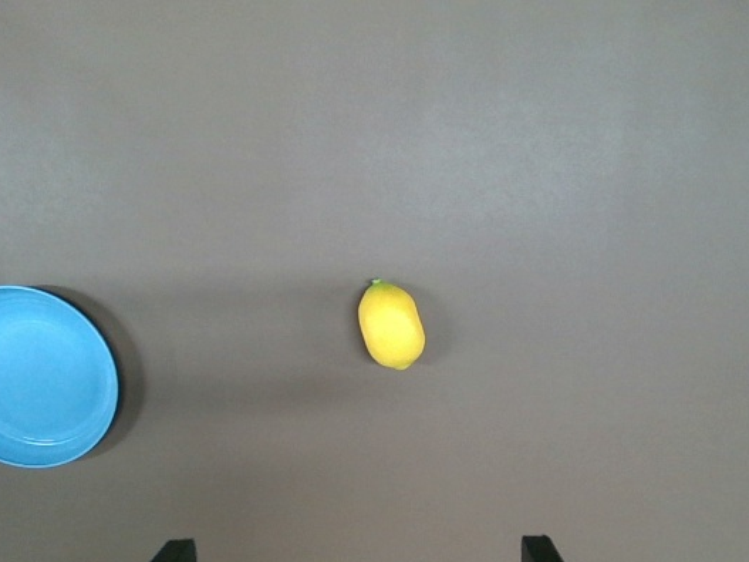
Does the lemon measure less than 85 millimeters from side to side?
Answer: Yes
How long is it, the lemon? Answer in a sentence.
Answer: Judging from the image, the lemon is about 92 millimeters long.
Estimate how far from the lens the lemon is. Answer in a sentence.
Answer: The estimated depth of the lemon from the camera is 527 millimeters.
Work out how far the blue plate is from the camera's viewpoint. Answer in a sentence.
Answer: The range from the camera to the blue plate is 589 millimeters.
